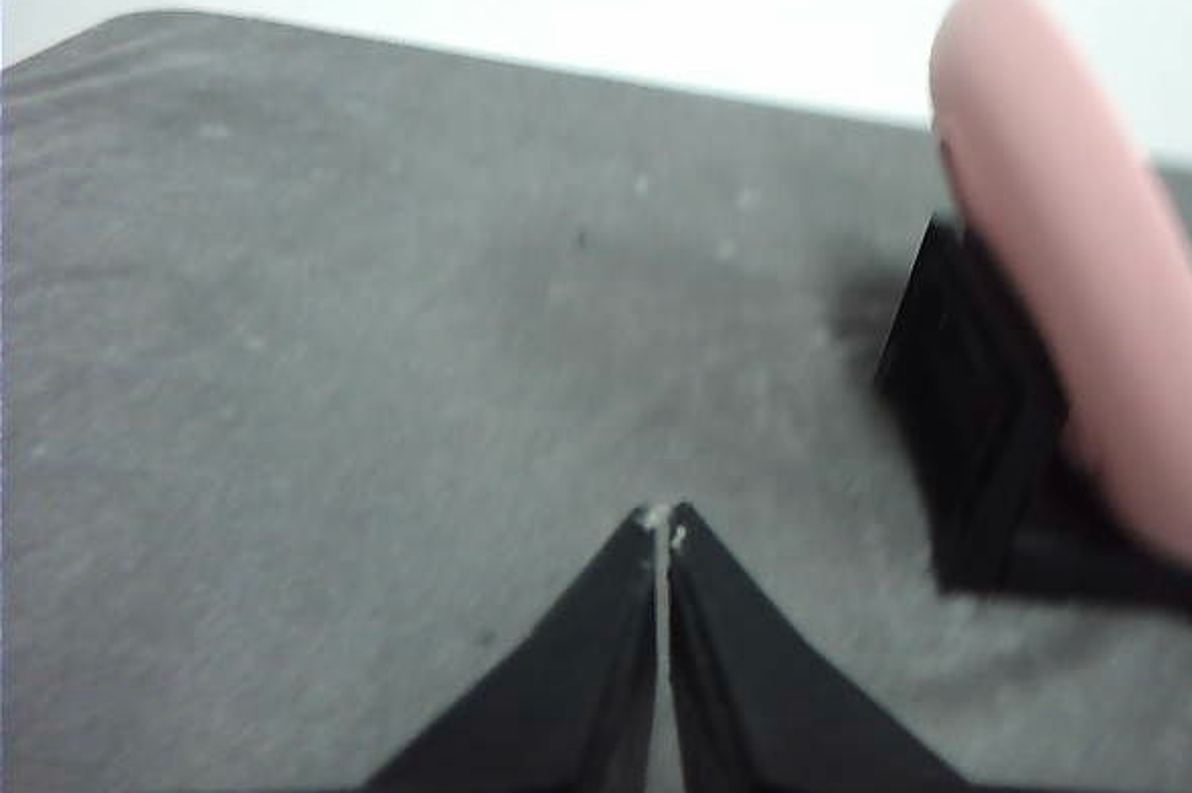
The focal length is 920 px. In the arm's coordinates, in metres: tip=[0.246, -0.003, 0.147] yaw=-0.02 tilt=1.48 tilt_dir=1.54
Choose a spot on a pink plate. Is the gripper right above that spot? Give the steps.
Pink plate: at (1105, 294)
Spot straight below the gripper: below the image
Offset right in the image ≈ 0.106 m
Offset up in the image ≈ 0.103 m
Image right, in the arm's axes = (cos(yaw), sin(yaw)) = (cos(-0.02), sin(-0.02)) = (1.000, -0.020)
Image up, in the arm's axes = (-sin(yaw), cos(yaw)) = (0.020, 1.000)
Move = offset right · image right + offset up · image up = 0.106 · (1.000, -0.020) + 0.103 · (0.020, 1.000) = (0.108, 0.101) m
Goal = tip + move = (0.246, -0.003) + (0.108, 0.101) = (0.354, 0.098) m
Length of the move = √(0.108² + 0.101²) = 0.148 m
Lined up (within 0.02 m)? 0.148 ≥ 0.02, so no
